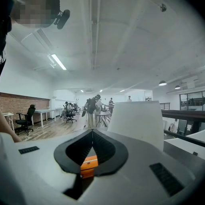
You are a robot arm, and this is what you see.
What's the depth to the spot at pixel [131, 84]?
I'd say 403.8 centimetres.
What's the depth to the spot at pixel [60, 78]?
I'd say 345.5 centimetres.
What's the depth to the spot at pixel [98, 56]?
I'd say 262.5 centimetres.
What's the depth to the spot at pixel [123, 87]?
I'd say 404.8 centimetres.
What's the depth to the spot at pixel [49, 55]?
I'd say 127.7 centimetres.
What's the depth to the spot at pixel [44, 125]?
I'd say 214.2 centimetres.
